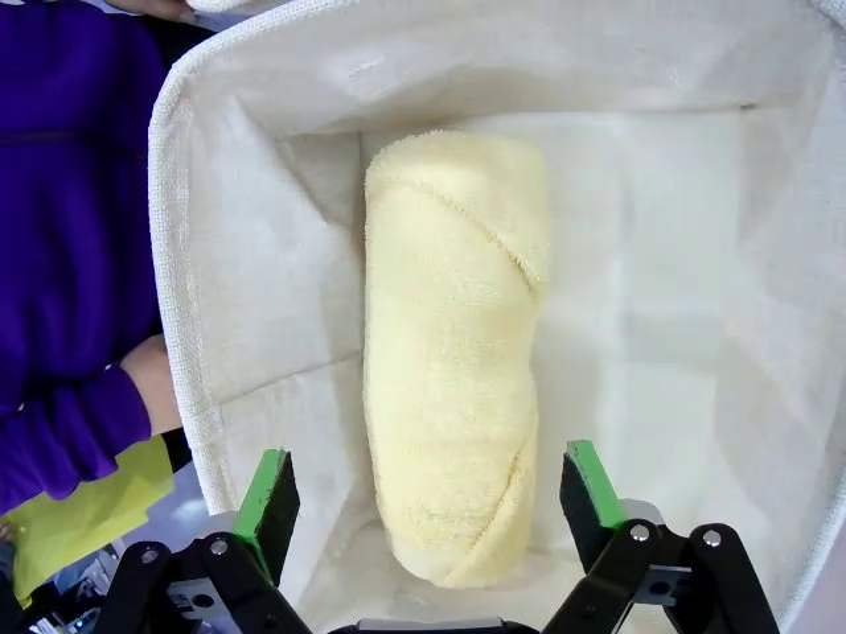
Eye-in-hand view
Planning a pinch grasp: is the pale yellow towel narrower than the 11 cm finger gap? Yes.
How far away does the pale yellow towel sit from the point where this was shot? About 18.7 cm.
